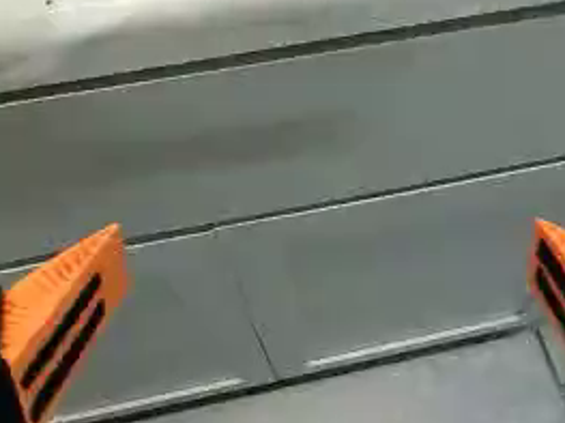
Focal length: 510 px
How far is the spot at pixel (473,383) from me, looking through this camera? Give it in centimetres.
Somewhere near 105.8 centimetres.
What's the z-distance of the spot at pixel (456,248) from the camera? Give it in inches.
I'd estimate 21.4 inches.
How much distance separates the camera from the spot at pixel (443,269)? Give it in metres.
The spot at pixel (443,269) sits about 0.596 metres away.
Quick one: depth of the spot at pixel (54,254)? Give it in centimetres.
Around 40.4 centimetres.
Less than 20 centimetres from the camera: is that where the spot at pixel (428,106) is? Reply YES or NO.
NO
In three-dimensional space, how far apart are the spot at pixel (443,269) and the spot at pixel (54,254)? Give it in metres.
roughly 0.402 metres
